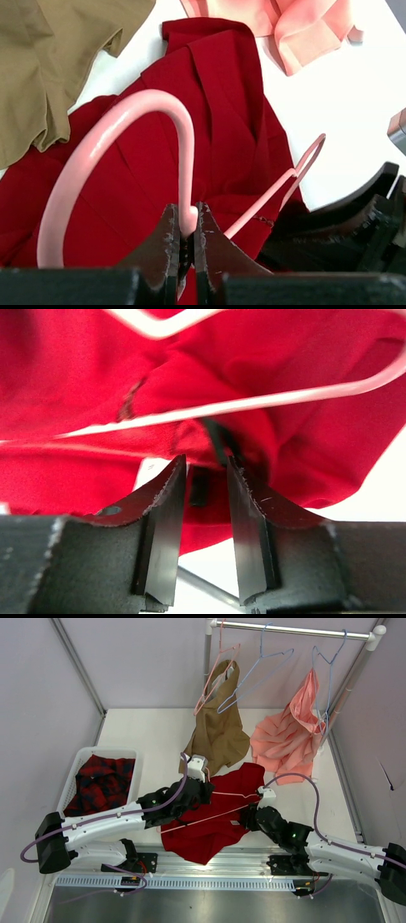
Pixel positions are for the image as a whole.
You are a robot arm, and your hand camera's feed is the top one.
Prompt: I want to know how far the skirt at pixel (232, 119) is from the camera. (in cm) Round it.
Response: 35 cm

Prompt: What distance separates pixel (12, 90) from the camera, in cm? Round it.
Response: 31 cm

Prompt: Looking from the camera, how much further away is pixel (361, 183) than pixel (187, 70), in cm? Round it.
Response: 10 cm

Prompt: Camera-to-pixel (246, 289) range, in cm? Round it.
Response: 3 cm

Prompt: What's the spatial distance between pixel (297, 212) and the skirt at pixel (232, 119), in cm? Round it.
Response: 11 cm

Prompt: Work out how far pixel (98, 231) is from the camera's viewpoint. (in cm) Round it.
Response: 29 cm

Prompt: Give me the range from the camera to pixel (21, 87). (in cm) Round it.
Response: 31 cm

